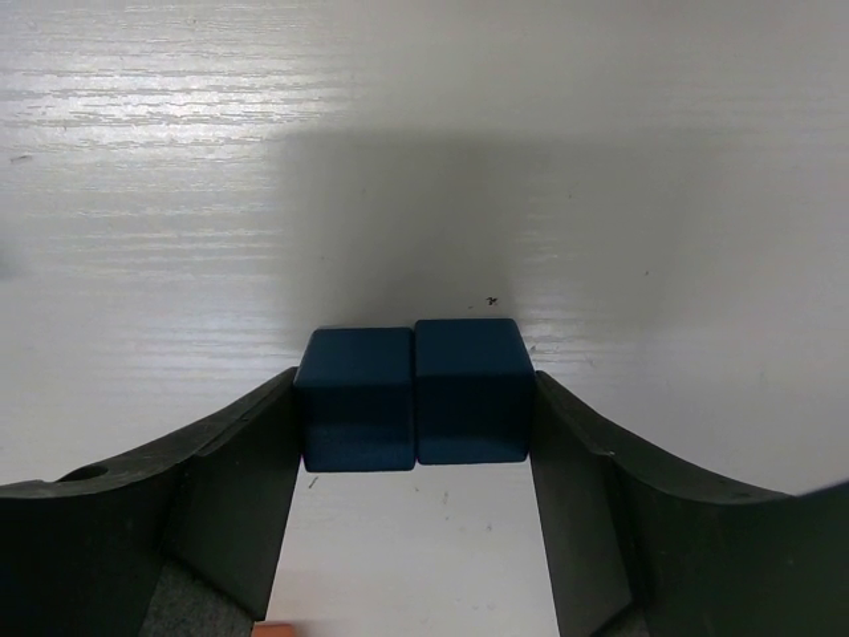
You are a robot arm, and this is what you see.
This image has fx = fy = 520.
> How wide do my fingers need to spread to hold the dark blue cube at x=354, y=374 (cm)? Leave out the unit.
3
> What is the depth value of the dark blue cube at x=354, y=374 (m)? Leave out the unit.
0.13
